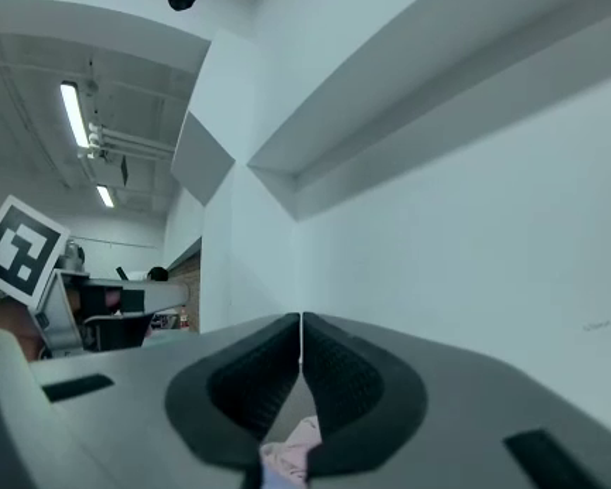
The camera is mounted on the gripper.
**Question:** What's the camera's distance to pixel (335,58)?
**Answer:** The camera is 0.285 m from pixel (335,58).

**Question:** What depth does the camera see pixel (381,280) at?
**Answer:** I'd say 0.385 m.

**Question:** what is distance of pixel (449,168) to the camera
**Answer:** About 0.288 m.

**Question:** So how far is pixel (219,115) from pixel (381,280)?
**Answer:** Roughly 0.608 m in a straight line.

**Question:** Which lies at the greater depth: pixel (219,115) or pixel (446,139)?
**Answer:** I think pixel (219,115).

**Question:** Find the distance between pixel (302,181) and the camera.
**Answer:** About 0.599 m from the camera.

